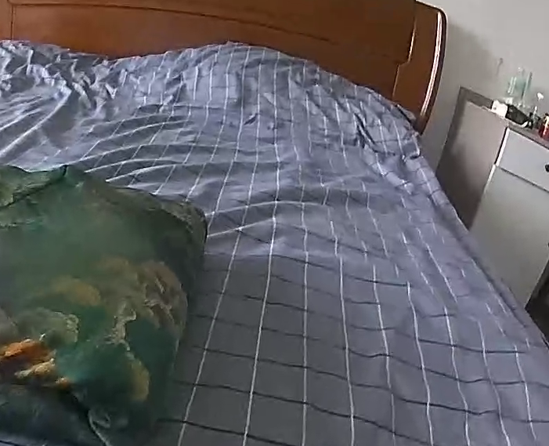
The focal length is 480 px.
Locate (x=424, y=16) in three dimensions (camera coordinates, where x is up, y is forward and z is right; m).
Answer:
(0.813, 1.688, 0.615)

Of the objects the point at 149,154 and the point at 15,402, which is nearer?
the point at 15,402

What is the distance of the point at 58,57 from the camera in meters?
1.468

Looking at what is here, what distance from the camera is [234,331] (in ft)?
1.499

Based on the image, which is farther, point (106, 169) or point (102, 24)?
point (102, 24)

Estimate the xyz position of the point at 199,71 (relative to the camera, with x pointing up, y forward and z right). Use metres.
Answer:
(0.473, 1.434, -0.204)

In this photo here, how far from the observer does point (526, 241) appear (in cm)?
167.1

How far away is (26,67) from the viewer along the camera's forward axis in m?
1.364

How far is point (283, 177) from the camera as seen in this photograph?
3.210 feet

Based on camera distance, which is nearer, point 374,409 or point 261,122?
point 374,409

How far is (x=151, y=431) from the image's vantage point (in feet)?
1.035

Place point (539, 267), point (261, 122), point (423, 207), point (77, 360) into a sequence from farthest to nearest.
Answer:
point (539, 267) > point (261, 122) > point (423, 207) > point (77, 360)

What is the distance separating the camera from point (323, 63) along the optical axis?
172.3 cm

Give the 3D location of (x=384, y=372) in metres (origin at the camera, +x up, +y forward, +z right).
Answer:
(-0.142, 0.462, 0.115)

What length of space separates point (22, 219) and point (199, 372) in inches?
7.66

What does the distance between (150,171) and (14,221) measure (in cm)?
51.4

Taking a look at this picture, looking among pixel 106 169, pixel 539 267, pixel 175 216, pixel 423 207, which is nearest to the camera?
pixel 175 216

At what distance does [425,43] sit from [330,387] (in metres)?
1.648

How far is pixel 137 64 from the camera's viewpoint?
1509 mm

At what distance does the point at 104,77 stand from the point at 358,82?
2.942ft

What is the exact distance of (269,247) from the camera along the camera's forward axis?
2.142 ft

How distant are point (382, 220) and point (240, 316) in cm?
51.5

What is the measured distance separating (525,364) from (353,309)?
0.250 meters
